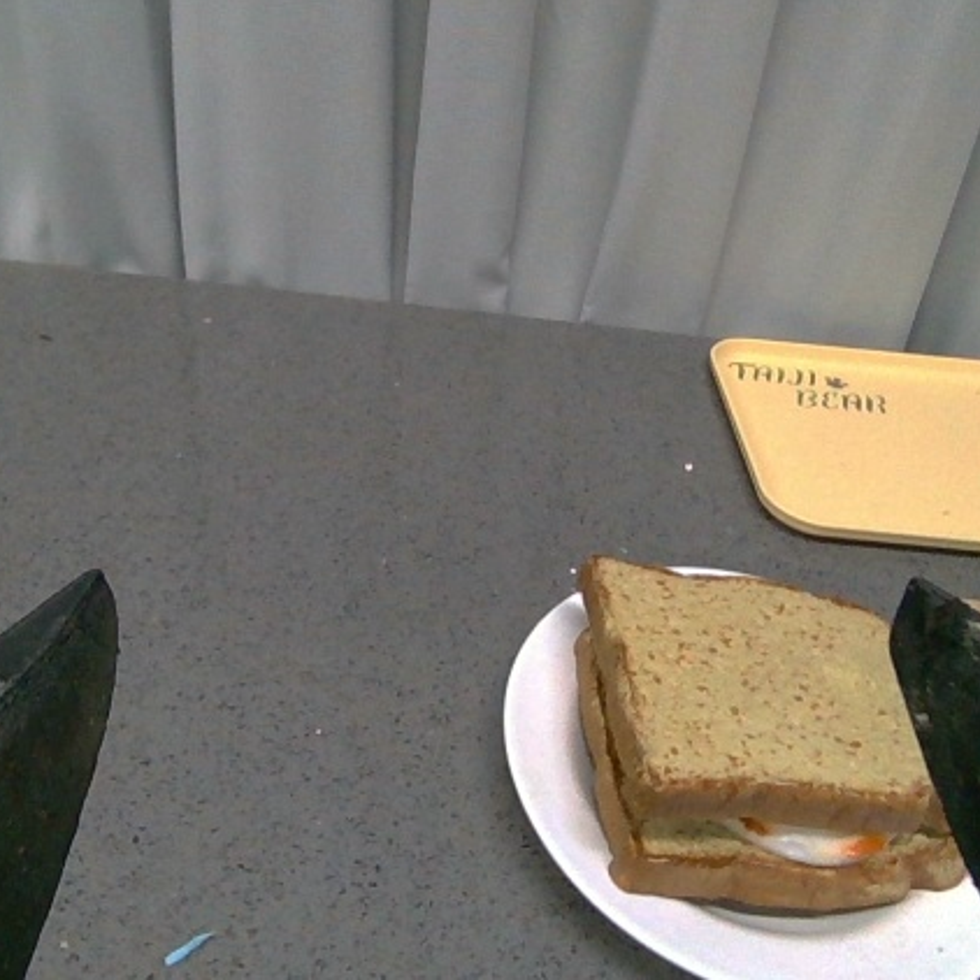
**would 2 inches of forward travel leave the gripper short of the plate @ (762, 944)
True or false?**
true

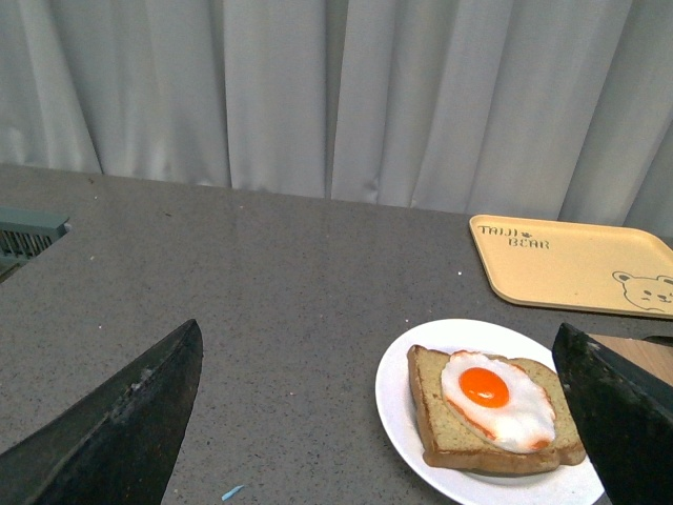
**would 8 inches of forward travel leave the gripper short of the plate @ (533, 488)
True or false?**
false

